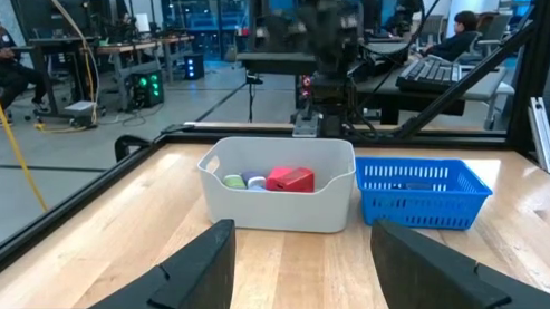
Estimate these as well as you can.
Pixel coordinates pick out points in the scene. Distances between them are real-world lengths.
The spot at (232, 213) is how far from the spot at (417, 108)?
~68.5 cm
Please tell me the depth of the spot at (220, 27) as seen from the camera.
~504.3 cm
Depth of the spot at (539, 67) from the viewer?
~65.9 cm
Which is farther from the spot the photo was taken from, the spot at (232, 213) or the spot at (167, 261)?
The spot at (232, 213)
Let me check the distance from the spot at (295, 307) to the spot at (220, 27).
~514.0 cm
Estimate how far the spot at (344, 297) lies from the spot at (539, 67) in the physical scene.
~59.6 cm
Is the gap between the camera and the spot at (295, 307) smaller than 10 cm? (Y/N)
N
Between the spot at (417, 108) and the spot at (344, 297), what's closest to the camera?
The spot at (344, 297)
